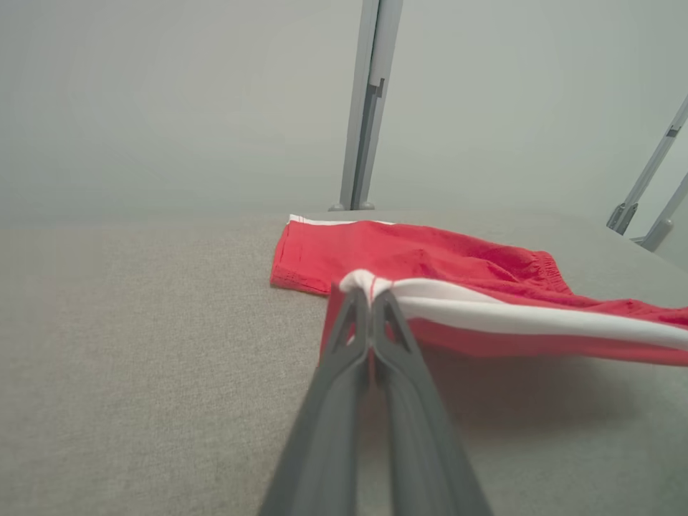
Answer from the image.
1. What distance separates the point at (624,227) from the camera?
110.6 cm
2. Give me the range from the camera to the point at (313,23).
56.4 cm
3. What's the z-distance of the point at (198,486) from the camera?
18.9 cm
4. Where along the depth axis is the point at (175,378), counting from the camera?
23.5 cm
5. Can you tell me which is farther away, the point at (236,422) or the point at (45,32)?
the point at (45,32)
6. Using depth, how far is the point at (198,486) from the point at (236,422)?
3.6 cm
